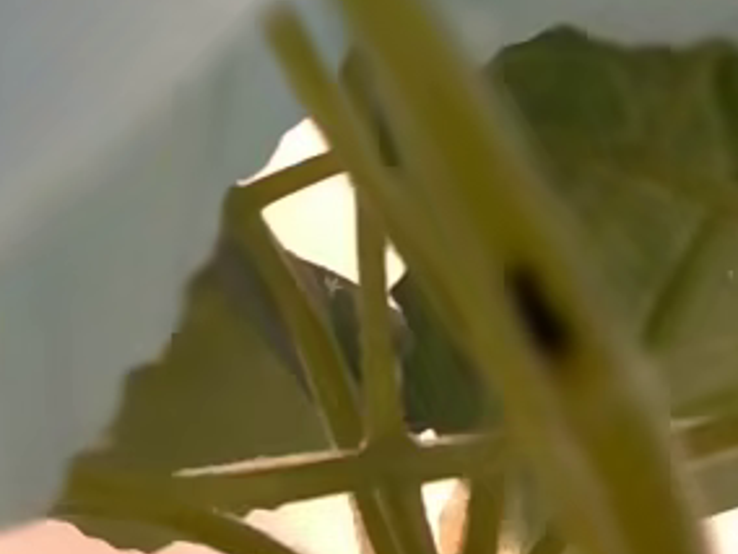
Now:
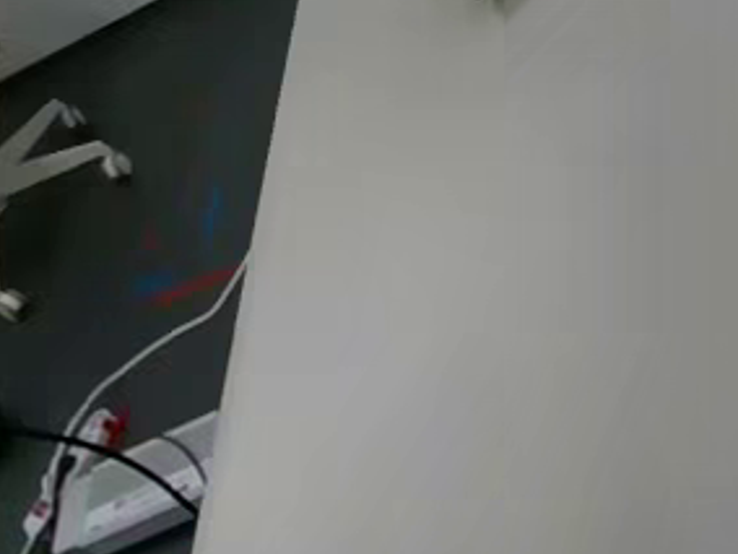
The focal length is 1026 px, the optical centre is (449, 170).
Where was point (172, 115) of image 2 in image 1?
out of view
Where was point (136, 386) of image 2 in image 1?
out of view
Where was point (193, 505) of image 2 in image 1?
out of view
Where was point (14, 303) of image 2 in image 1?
out of view
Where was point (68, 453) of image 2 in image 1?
out of view
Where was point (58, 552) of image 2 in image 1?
out of view
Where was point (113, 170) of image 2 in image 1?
out of view
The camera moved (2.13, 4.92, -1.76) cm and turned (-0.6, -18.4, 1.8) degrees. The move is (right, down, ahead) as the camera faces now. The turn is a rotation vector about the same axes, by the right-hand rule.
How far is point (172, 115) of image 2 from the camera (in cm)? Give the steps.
Match in image 1: out of view, so can't triangulate
Depth ≈ 246.2 cm
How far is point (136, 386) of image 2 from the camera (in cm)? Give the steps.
Match in image 1: out of view, so can't triangulate
Depth ≈ 183.0 cm
